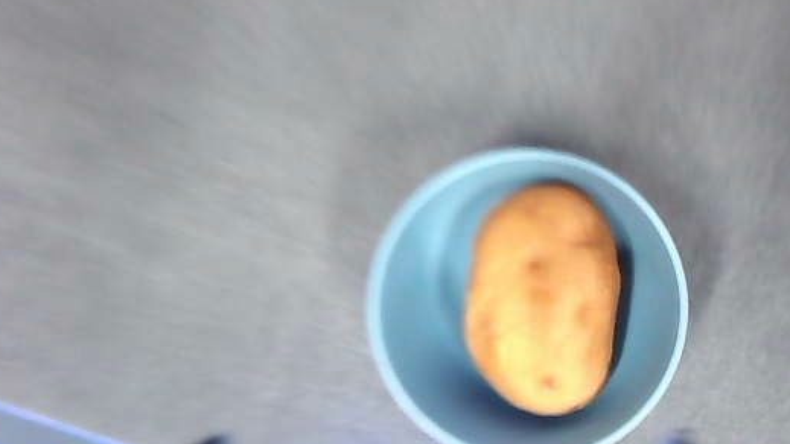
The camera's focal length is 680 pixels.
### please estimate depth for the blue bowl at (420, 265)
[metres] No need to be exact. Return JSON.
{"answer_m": 0.29}

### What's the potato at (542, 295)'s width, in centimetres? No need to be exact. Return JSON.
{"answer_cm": 6}

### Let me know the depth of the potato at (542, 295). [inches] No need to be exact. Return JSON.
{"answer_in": 10}

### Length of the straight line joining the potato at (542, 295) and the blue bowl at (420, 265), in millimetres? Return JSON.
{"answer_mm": 60}

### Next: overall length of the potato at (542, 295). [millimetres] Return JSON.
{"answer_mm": 91}

